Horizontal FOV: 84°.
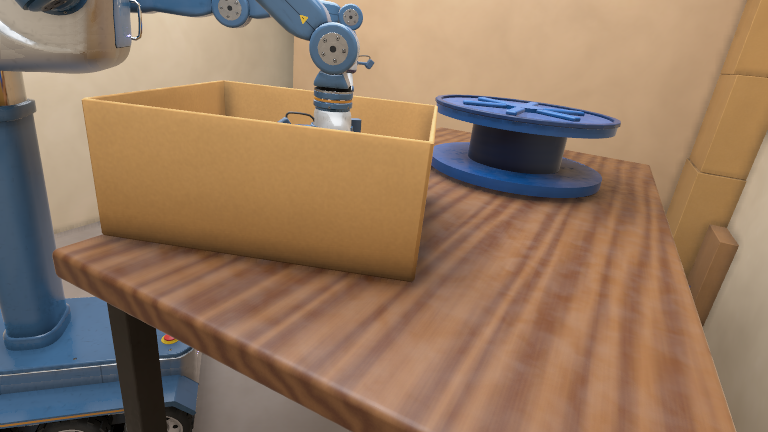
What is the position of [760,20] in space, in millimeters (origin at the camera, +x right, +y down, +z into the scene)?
(1548, -804, 1772)

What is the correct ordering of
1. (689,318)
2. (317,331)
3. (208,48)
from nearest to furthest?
(317,331) < (689,318) < (208,48)

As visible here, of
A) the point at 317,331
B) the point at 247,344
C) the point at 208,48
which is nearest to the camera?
the point at 247,344

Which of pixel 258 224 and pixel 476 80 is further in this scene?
pixel 476 80

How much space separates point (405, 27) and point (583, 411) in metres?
2.67

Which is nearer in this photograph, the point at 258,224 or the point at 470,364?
the point at 470,364

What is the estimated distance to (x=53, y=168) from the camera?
2173mm

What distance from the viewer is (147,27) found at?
7.921 feet

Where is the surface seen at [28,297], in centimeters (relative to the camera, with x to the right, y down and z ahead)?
(-87.9, 20.1, 106.5)

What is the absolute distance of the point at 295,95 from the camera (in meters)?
1.02

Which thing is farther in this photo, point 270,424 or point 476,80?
point 476,80

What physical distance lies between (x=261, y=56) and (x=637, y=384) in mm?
3296

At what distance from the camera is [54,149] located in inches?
84.85

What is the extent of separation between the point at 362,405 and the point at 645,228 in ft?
2.85

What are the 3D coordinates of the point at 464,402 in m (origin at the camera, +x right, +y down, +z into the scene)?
(0.084, 0.194, 0.448)

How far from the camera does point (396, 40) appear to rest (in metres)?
2.78

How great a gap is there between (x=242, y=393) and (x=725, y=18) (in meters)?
2.62

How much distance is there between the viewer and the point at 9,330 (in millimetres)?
1084

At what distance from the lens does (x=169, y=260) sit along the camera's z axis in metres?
0.66

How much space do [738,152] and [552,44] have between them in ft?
3.42

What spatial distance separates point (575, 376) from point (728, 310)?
161.5cm

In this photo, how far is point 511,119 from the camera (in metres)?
1.06

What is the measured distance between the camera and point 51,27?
0.83 metres
